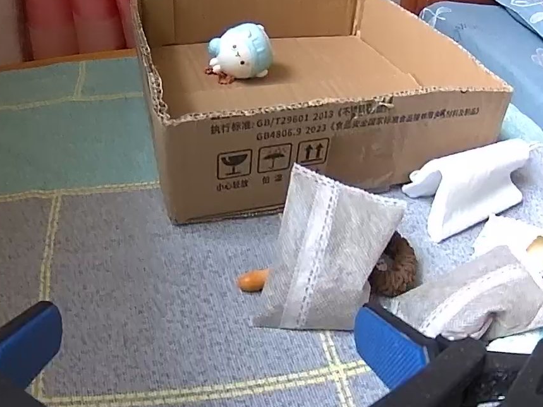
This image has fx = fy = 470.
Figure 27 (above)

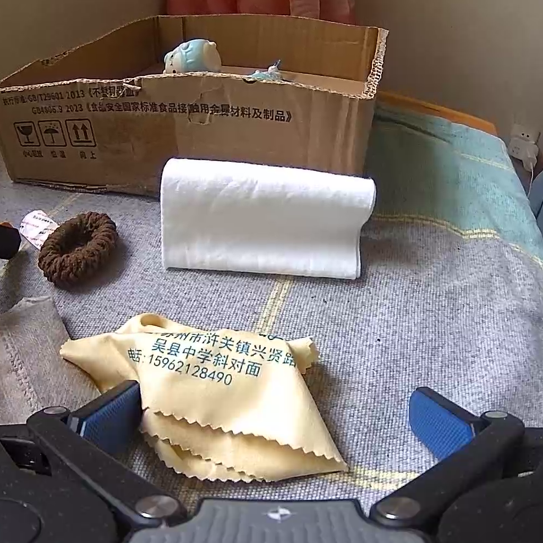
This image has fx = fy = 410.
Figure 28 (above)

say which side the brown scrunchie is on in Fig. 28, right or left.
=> left
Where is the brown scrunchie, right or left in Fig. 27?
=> right
